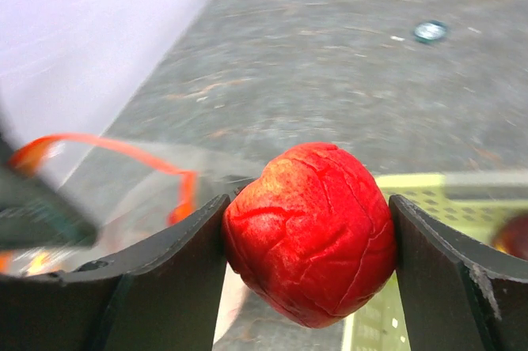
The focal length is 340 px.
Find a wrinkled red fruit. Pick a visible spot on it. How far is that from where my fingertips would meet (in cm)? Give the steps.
Where the fingertips would meet: pixel (311, 200), depth ≈ 15.0 cm
Wrinkled red fruit: pixel (308, 228), depth ≈ 10.8 cm
Ahead = object depth − fingertip depth = 10.8 − 15.0 = -4.2 cm
Right of the fingertips ≈ -0.1 cm
Down from the fingertips ≈ 0.4 cm
Straight-line distance = √(ahead² + right² + down²) = √((-4.2)² + (-0.1)² + 0.4²) = 4.2 cm
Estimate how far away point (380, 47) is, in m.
0.482
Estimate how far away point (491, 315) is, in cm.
6.1
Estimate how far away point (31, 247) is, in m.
0.195
